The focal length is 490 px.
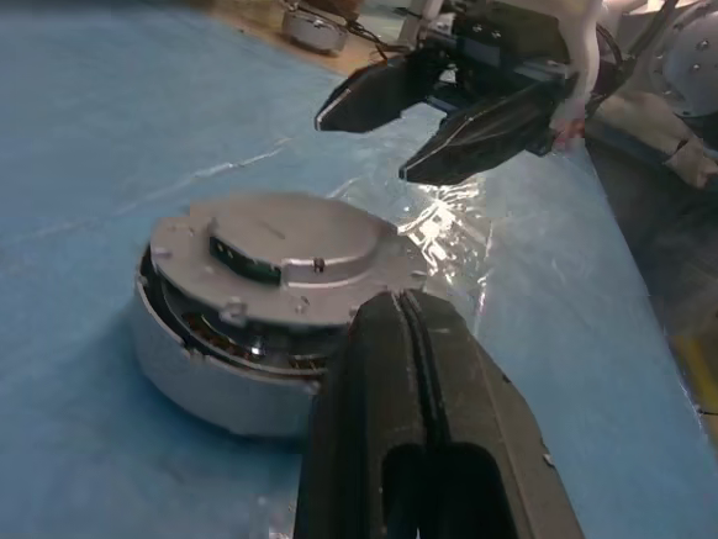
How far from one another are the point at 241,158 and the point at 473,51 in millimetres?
164

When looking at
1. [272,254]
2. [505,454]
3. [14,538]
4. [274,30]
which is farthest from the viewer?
[274,30]

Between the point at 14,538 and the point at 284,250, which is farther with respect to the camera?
the point at 284,250

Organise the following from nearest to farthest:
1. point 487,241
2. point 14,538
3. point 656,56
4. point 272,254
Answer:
1. point 14,538
2. point 272,254
3. point 656,56
4. point 487,241

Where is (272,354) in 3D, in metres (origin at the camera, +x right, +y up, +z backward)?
(-0.024, -0.024, -0.136)

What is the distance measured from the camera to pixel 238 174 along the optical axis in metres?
0.294

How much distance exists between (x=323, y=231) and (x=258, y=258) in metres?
0.032

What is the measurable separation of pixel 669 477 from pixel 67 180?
0.968ft

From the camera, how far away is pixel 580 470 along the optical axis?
179 mm

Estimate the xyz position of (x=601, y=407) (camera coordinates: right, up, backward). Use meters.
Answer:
(0.108, -0.062, -0.216)

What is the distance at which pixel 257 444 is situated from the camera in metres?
0.149

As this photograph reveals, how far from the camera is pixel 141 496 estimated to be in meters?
0.123

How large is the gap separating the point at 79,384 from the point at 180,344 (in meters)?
0.040

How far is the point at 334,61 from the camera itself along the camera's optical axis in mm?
661

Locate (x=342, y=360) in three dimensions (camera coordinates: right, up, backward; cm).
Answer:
(-0.2, -1.4, -7.3)

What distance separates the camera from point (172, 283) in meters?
0.138

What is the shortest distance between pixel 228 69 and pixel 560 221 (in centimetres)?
33.5

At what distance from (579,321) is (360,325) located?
237 mm

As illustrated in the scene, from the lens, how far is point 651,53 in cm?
27.4

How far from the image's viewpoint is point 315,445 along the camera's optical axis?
6.2 cm

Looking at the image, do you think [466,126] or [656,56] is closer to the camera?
[466,126]

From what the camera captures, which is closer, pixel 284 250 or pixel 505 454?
pixel 505 454

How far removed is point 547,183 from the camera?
1.660 ft
